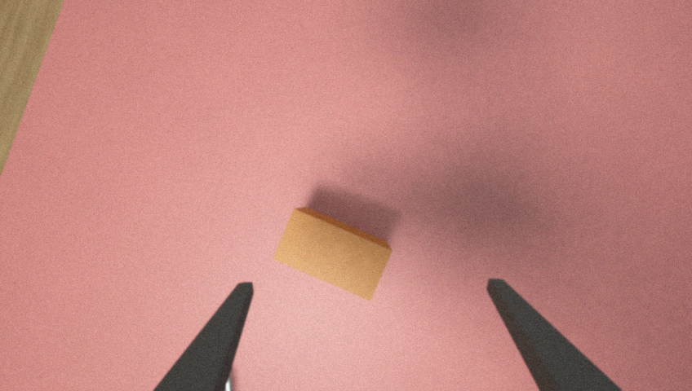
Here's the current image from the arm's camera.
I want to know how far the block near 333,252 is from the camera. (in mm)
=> The block near 333,252 sits about 186 mm away.
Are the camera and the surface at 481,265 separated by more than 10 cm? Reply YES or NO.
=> YES.
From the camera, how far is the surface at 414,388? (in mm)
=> About 222 mm.
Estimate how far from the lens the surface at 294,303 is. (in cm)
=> Close to 22.6 cm.
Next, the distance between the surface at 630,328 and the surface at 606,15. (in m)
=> Around 0.197 m, point to point.
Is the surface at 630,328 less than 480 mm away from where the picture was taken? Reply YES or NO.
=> YES.
